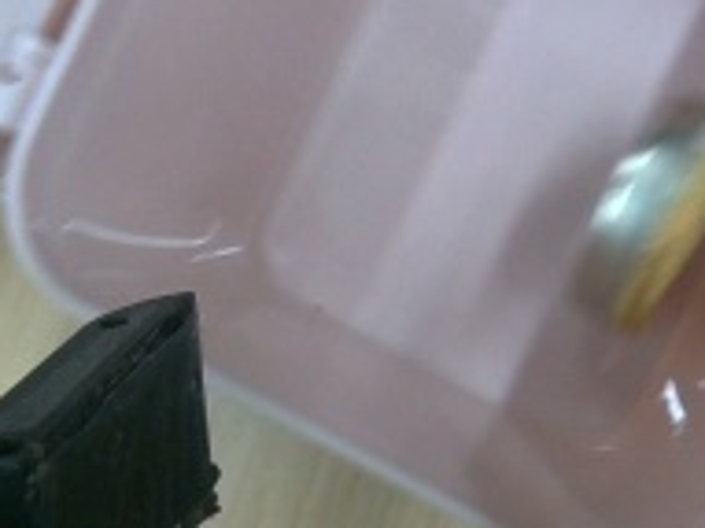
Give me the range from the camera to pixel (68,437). Around 7.2 centimeters.
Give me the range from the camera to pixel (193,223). Around 23.9 centimeters.
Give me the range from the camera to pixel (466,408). Around 26.5 centimeters.
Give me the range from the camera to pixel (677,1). Around 25.8 centimeters.
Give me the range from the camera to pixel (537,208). Around 26.6 centimeters.
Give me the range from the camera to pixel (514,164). Around 26.8 centimeters.
